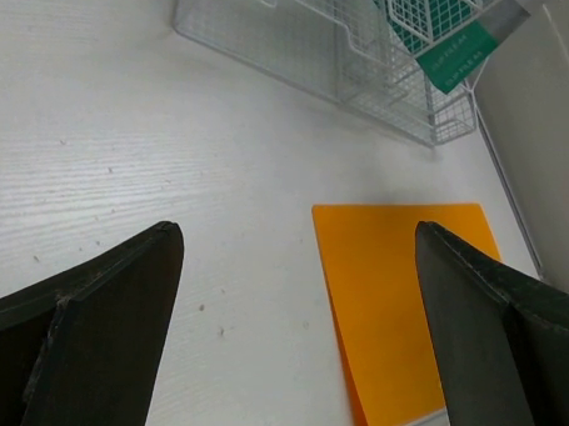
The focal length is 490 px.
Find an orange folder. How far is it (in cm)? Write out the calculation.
Location: (407, 309)
Edges: (400, 205), (441, 409)
Size in pixels = √((441 − 400)² + (409 − 205)²) = 208 px
True size ≈ 23.5 cm
Depth = focal length × true size ÷ size in pixels = 490 × 23.5 ÷ 208 = 55.4 cm
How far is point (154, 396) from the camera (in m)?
0.361
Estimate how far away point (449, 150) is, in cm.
73.6
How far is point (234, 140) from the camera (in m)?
0.488
